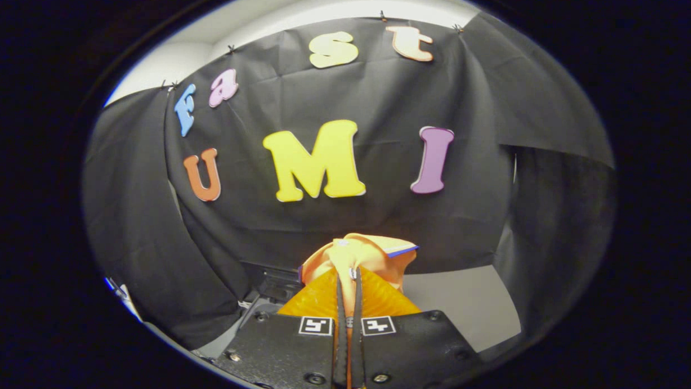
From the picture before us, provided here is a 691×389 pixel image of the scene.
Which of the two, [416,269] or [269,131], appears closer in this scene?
[269,131]

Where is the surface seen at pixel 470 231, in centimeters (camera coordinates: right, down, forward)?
(52.6, 18.1, 61.4)

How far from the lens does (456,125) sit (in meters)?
0.518

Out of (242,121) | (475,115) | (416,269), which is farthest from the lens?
(416,269)

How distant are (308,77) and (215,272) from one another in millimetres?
1348

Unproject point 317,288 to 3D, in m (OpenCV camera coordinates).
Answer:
(-0.019, 0.071, 0.104)

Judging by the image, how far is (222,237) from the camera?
0.853m

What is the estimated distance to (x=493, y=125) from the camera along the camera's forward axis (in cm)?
44.8

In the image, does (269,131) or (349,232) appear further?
(349,232)

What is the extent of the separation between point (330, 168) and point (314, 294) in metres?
0.562

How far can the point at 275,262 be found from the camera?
2.837ft

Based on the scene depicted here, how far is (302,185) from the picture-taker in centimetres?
67.0

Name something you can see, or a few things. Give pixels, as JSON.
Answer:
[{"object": "orange garment", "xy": [377, 255]}]

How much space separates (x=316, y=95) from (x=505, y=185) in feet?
2.642

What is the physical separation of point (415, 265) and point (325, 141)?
2.442ft

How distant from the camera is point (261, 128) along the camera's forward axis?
606 mm

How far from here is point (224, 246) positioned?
0.879 m

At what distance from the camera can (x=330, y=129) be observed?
0.575 metres
